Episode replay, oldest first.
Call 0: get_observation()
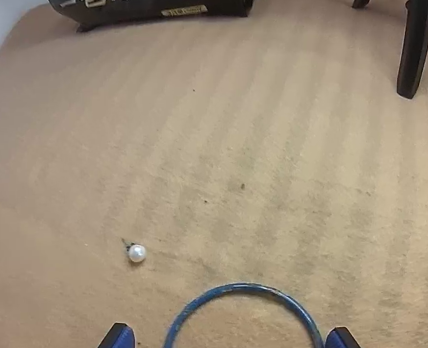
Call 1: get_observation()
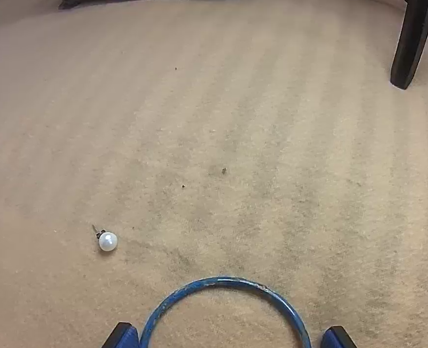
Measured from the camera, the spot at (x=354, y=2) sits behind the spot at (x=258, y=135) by 6.8 centimeters.
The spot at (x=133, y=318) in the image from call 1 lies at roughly 11.3 centimeters from the camera.
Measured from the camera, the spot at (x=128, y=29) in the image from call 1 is 22.7 centimeters away.
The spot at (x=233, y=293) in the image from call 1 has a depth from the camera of 11.3 centimeters.
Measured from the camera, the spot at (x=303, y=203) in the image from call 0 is 14.1 centimeters away.
